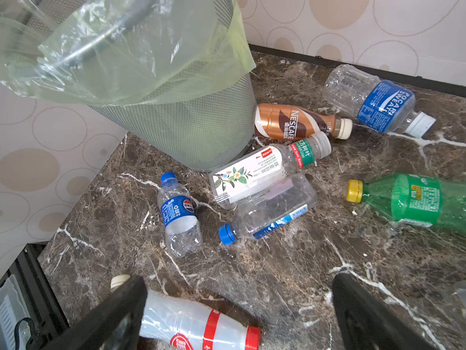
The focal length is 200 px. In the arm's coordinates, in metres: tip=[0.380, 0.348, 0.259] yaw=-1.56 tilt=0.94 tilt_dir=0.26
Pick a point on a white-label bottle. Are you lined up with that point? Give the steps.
White-label bottle: at (250, 176)
Going straight down, the gripper lands at: (287, 273)
Error right in the picture ~ -0.037 m
Error up in the picture ~ 0.132 m
Picture right, in the arm's axes = (cos(yaw), sin(yaw)) = (cos(-1.56), sin(-1.56)) = (0.011, -1.000)
Picture up, in the arm's axes = (-sin(yaw), cos(yaw)) = (1.000, 0.011)
Move = error right * picture right + error up * picture up = -0.037 * (0.011, -1.000) + 0.132 * (1.000, 0.011) = (0.132, 0.038) m
New position = tip + move = (0.380, 0.348) + (0.132, 0.038) = (0.512, 0.386) m
Distance to move = sqrt(0.132**2 + 0.038**2) = 0.137 m
Lined up (within 0.02 m)? 0.137 >= 0.02, so no
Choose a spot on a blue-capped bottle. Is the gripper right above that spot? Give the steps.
Blue-capped bottle: at (268, 208)
Going straight down, the gripper lands at: (287, 273)
Error right in the picture ~ -0.012 m
Error up in the picture ~ 0.082 m
Picture right, in the arm's axes = (cos(yaw), sin(yaw)) = (cos(-1.56), sin(-1.56)) = (0.011, -1.000)
Picture up, in the arm's axes = (-sin(yaw), cos(yaw)) = (1.000, 0.011)
Move = error right * picture right + error up * picture up = -0.012 * (0.011, -1.000) + 0.082 * (1.000, 0.011) = (0.082, 0.013) m
New position = tip + move = (0.380, 0.348) + (0.082, 0.013) = (0.462, 0.361) m
Distance to move = sqrt(0.082**2 + 0.013**2) = 0.083 m
Lined up (within 0.02 m)? 0.083 >= 0.02, so no
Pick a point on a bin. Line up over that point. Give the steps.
Bin: at (186, 130)
Going straight down, the gripper lands at: (287, 273)
Error right in the picture ~ -0.104 m
Error up in the picture ~ 0.172 m
Picture right, in the arm's axes = (cos(yaw), sin(yaw)) = (cos(-1.56), sin(-1.56)) = (0.011, -1.000)
Picture up, in the arm's axes = (-sin(yaw), cos(yaw)) = (1.000, 0.011)
Move = error right * picture right + error up * picture up = -0.104 * (0.011, -1.000) + 0.172 * (1.000, 0.011) = (0.171, 0.106) m
New position = tip + move = (0.380, 0.348) + (0.171, 0.106) = (0.551, 0.454) m
Distance to move = sqrt(0.171**2 + 0.106**2) = 0.201 m
Already lined up (within 0.02 m)? 0.201 >= 0.02, so no
